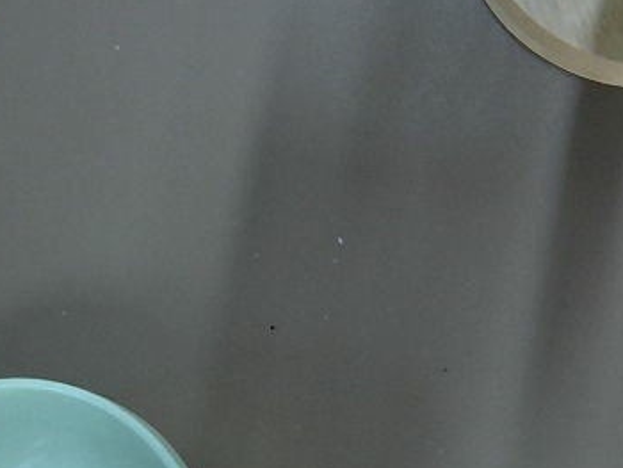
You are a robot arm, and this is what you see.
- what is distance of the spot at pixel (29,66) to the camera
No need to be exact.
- 14 in.
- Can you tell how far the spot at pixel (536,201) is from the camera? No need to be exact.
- 13 in.
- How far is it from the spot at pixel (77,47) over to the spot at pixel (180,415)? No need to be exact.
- 6 in.
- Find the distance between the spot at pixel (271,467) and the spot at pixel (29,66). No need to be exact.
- 8 in.
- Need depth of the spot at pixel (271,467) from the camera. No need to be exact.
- 13 in.
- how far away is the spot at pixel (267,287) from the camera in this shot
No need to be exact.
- 13 in.
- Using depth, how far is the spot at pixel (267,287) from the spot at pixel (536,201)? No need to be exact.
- 4 in.
